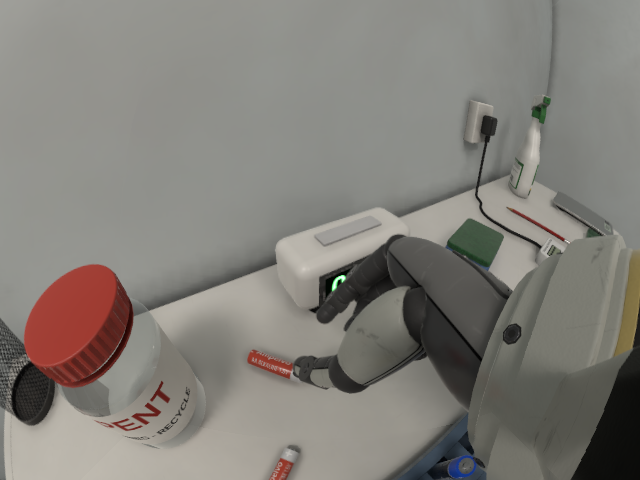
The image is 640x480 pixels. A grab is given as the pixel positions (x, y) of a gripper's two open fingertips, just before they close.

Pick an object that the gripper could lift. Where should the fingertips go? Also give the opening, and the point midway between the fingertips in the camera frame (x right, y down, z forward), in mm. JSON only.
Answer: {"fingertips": [[128, 451], [192, 348]], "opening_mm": 87, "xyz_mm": [-99, 98, 114]}

